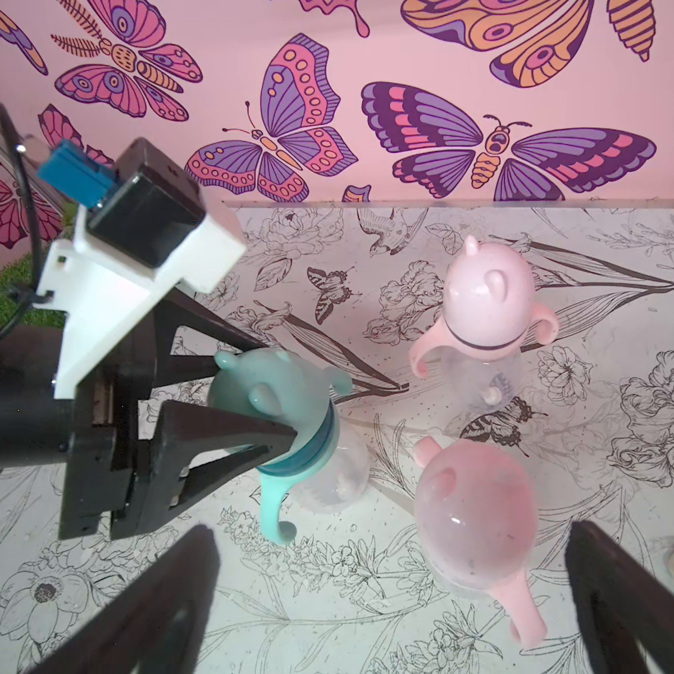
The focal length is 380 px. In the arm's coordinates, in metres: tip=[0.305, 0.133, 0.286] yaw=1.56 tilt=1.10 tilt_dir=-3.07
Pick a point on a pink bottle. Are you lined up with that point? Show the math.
Pink bottle: at (476, 513)
Where the gripper would land if lowered vertically: (447, 602)
Gap right in the image ≈ 0.025 m
Gap up in the image ≈ 0.025 m
Image right, in the arm's axes = (cos(yaw), sin(yaw)) = (cos(1.56), sin(1.56)) = (0.011, 1.000)
Image up, in the arm's axes = (-sin(yaw), cos(yaw)) = (-1.000, 0.011)
Move = gap right × image right + gap up × image up = 0.025 × (0.011, 1.000) + 0.025 × (-1.000, 0.011) = (-0.025, 0.025) m
New position = tip + move = (0.305, 0.133) + (-0.025, 0.025) = (0.280, 0.158) m
Length of the move = √((-0.025)² + 0.025²) = 0.035 m
Lined up (within 0.02 m)? 0.035 ≥ 0.02, so no
